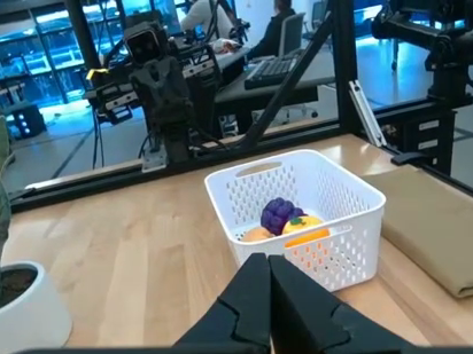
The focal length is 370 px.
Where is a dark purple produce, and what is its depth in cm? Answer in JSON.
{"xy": [281, 211], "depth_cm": 43.0}
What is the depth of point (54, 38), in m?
3.971
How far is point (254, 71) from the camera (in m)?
1.187
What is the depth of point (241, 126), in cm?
109.3
